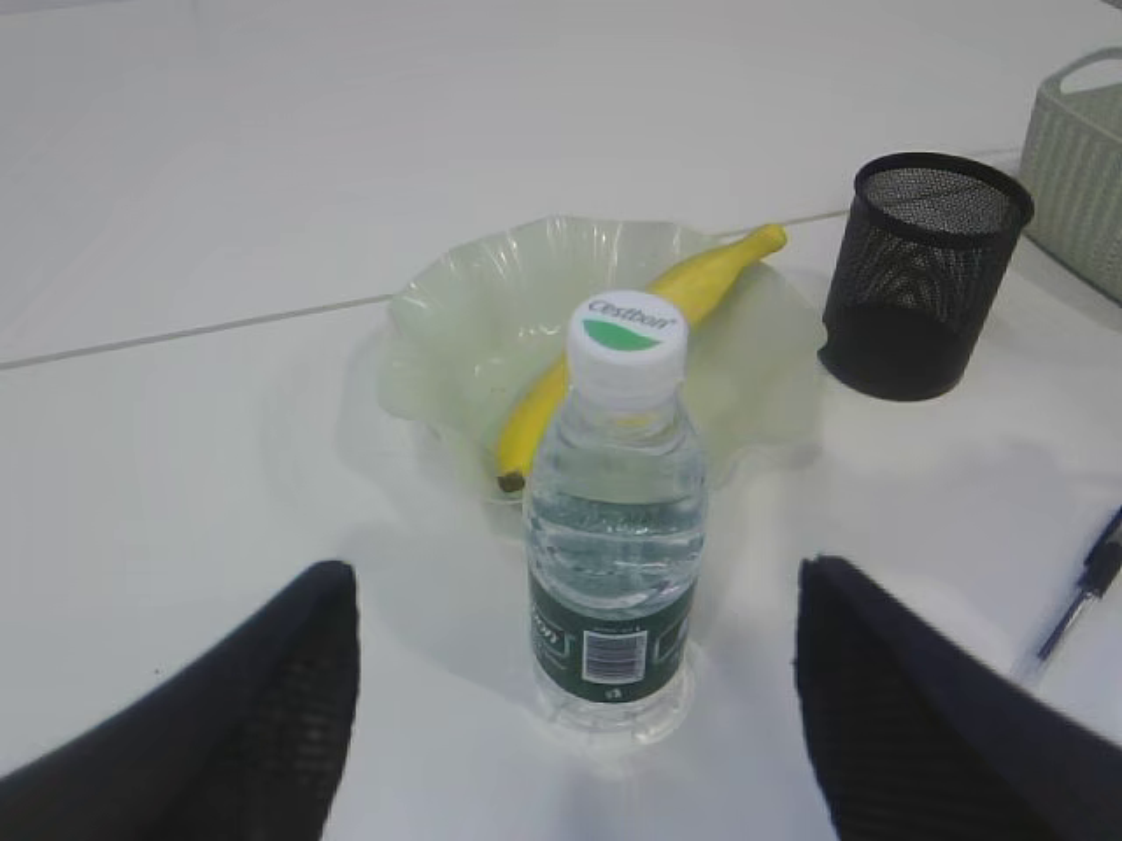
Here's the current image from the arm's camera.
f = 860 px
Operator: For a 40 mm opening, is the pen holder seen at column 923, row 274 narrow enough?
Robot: No.
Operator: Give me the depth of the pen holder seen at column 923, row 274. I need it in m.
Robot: 0.414
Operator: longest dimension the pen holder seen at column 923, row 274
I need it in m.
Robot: 0.130
